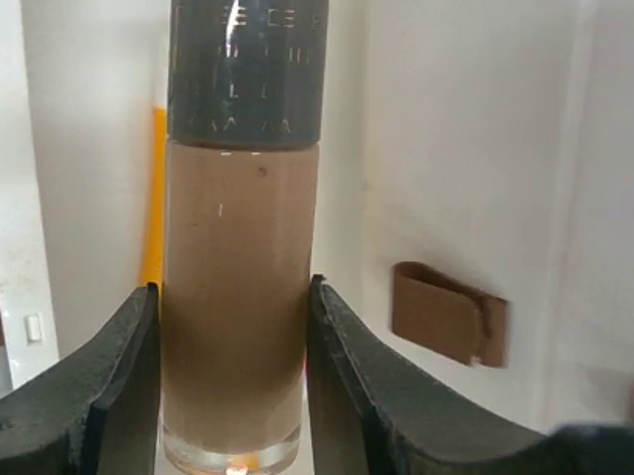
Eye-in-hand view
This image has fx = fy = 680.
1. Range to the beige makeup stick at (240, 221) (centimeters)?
Roughly 12.3cm from the viewpoint.
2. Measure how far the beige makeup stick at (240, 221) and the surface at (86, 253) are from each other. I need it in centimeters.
Around 15.0cm.
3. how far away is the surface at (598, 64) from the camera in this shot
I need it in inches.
Looks like 5.8in.
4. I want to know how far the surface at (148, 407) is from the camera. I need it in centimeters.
Depth: 11.4cm.
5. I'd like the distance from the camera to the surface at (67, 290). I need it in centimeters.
25.1cm.
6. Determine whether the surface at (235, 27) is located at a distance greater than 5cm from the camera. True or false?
True
